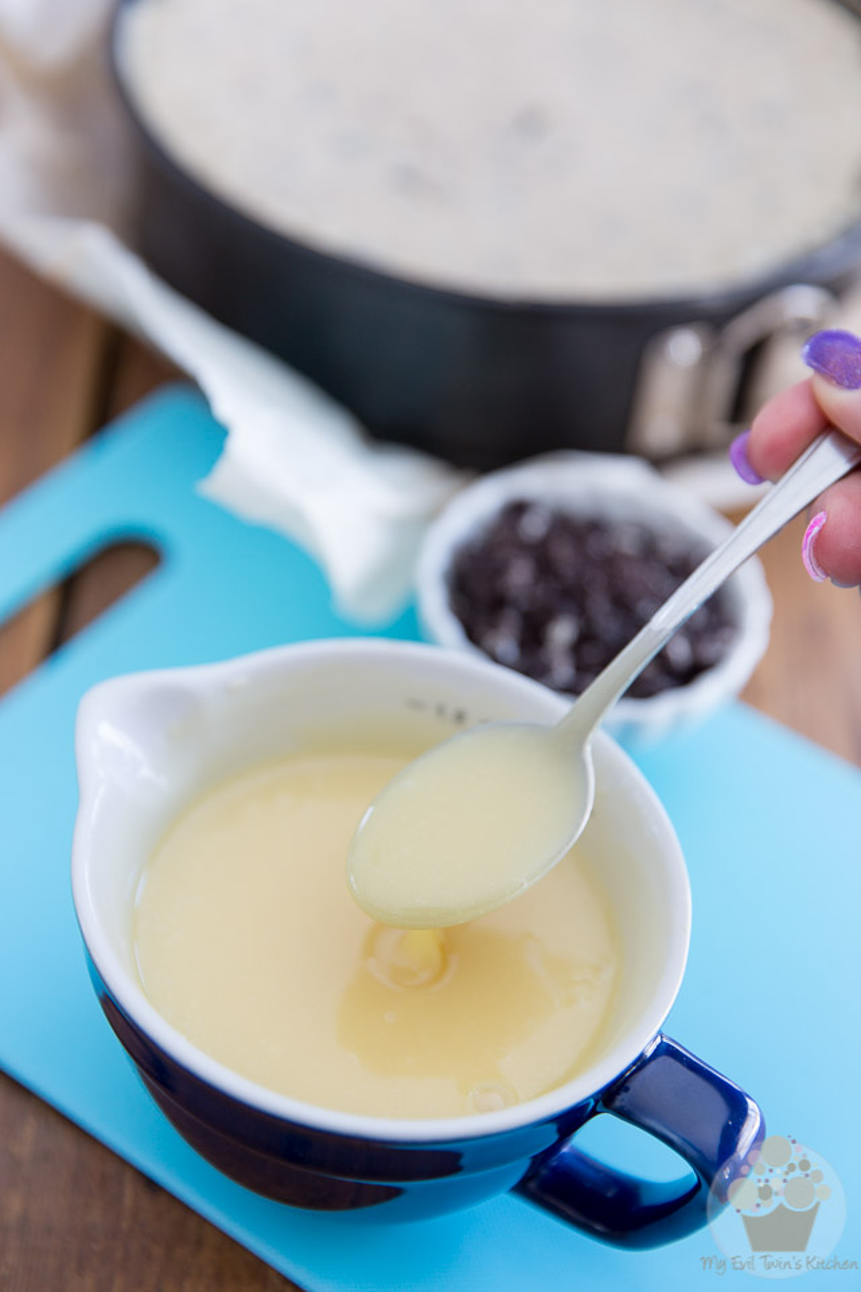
the white bowl at column 607, row 504 width, estimated - 0.090 metres
distance the sweetened condensed milk at column 351, row 971 to the cup handle at column 671, row 1120 - 0.072 metres
the sweetened condensed milk at column 351, row 971 - width - 0.091 metres
nearer of the white bowl at column 607, row 504 and the sweetened condensed milk at column 351, row 971 - the sweetened condensed milk
sensor-to-cup handle at column 671, row 1120 distance - 0.347 metres
